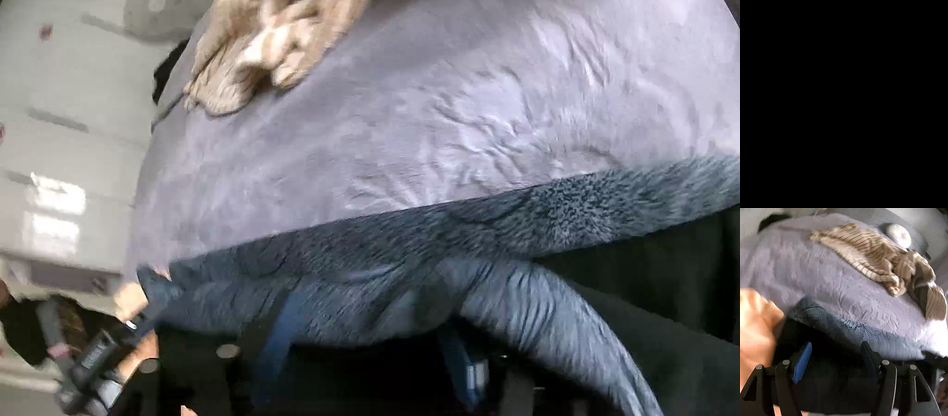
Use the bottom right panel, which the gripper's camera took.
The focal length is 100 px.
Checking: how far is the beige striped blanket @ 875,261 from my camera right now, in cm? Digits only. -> 41.9
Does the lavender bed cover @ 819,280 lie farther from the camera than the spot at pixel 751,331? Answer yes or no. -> Yes.
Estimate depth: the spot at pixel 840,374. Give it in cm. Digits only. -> 14.1
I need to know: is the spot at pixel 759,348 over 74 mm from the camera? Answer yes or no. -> Yes.
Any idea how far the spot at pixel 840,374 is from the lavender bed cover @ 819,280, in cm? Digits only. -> 20.5
